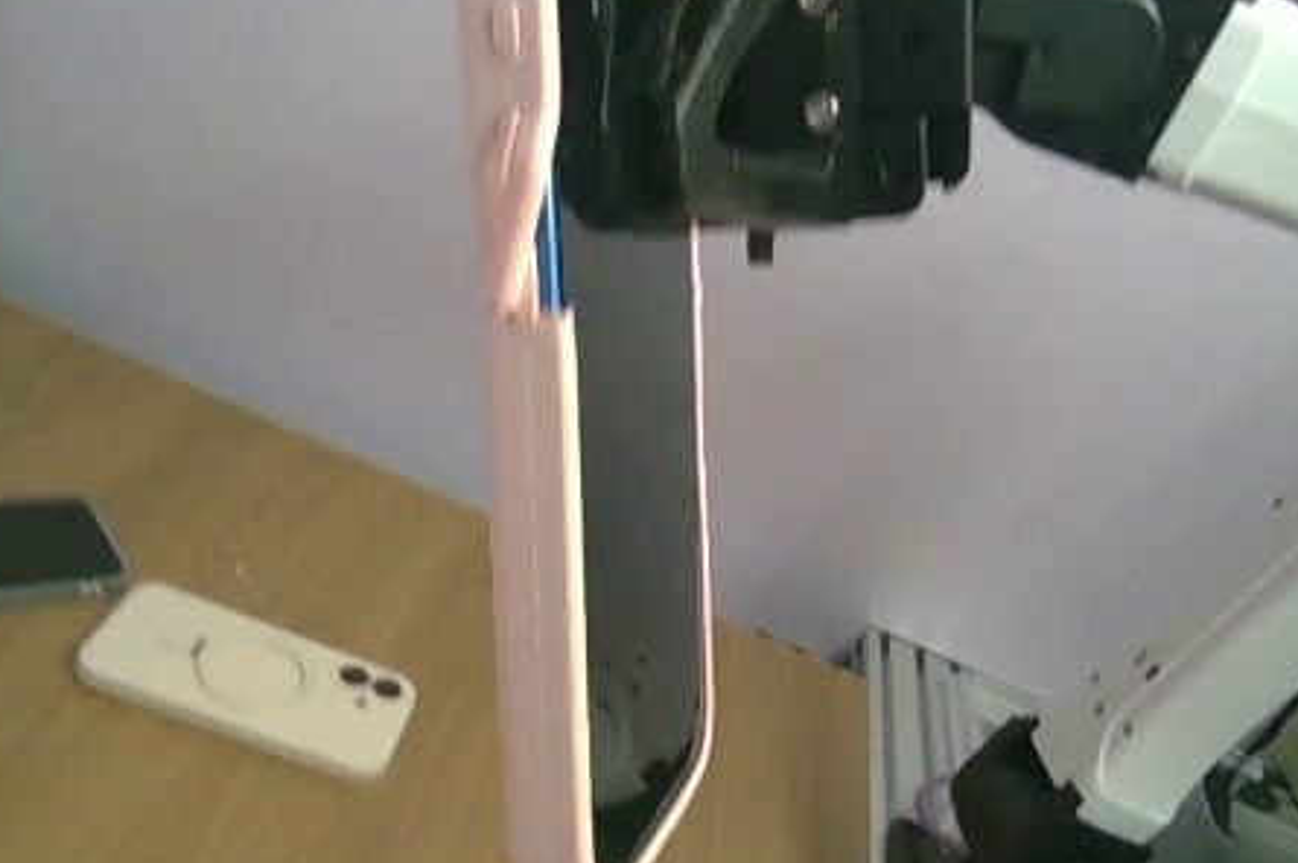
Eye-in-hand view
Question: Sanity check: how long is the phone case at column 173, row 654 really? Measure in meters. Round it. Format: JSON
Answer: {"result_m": 0.15}

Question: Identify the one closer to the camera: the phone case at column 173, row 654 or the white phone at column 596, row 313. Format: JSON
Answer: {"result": "white phone"}

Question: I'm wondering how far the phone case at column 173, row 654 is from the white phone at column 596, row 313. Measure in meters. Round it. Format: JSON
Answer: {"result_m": 0.46}

